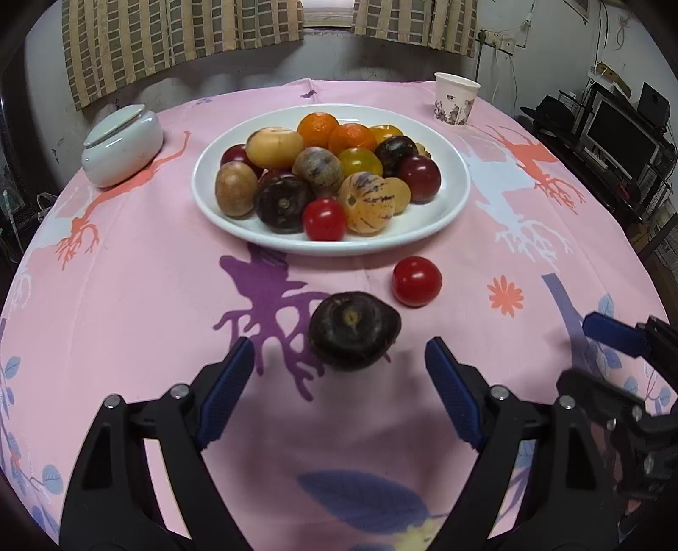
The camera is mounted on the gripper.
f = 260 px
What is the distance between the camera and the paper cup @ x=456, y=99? 29.2 cm
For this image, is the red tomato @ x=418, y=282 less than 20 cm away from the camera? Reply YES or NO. YES
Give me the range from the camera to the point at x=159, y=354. 13.3 cm
